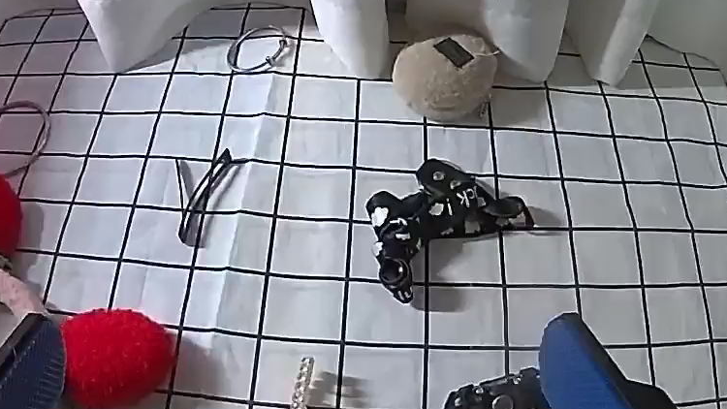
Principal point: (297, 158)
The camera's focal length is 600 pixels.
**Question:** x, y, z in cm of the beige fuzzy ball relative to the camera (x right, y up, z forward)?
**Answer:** (9.1, 5.8, 37.5)

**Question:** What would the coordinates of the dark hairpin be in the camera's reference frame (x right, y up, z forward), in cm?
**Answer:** (-6.2, -2.2, 37.8)

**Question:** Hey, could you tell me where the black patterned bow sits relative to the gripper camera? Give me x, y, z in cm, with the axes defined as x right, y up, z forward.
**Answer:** (7.9, -3.2, 34.5)

